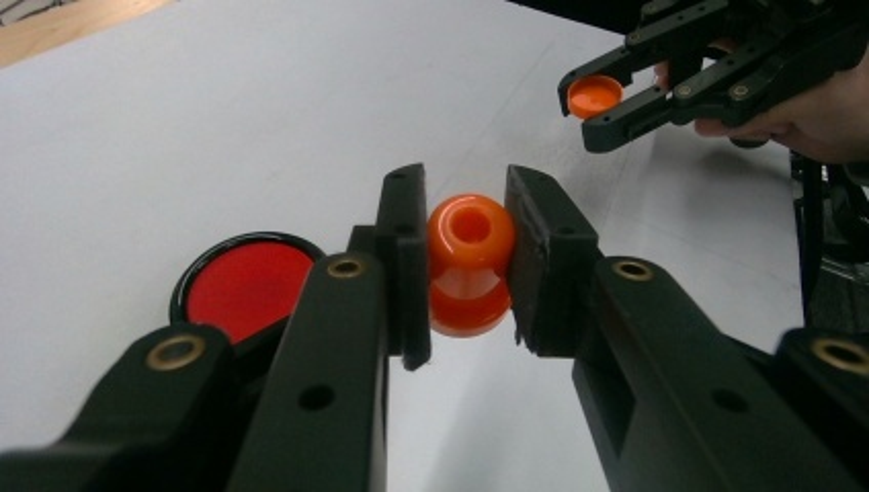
The shallow orange cap at (595,89) has a width of 26 millimetres.
Of the pair the shallow orange cap at (595,89) and the orange knob at (472,234), the one farther out is the shallow orange cap.
